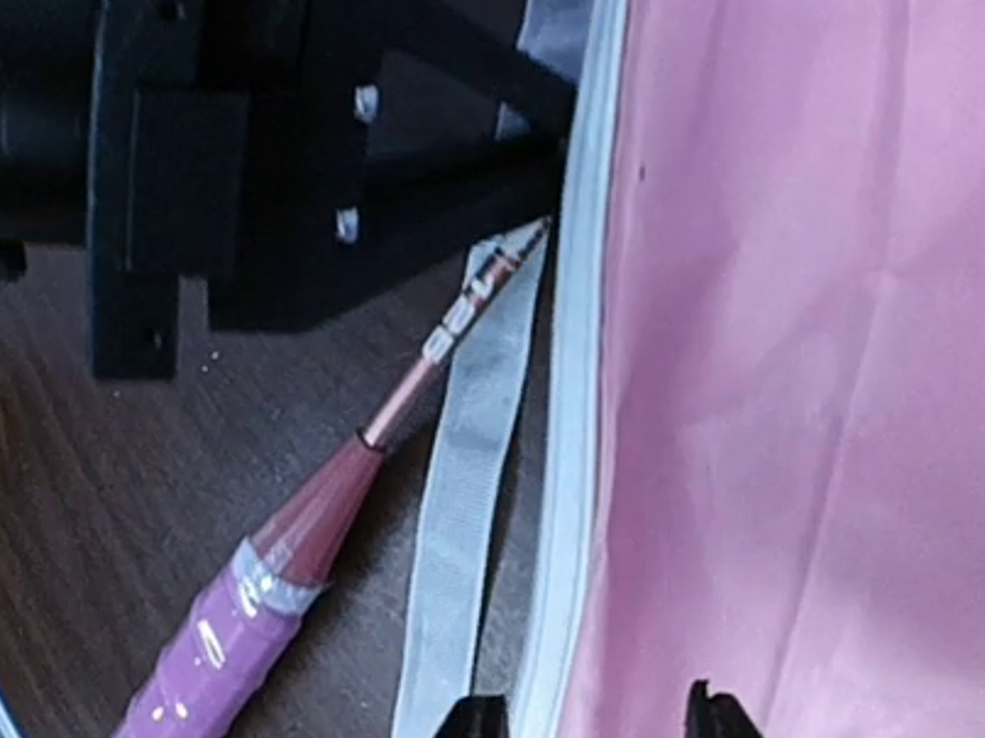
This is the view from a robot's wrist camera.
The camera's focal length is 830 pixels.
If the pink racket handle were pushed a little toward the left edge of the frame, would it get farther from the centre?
Yes.
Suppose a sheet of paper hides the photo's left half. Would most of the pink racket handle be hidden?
Yes.
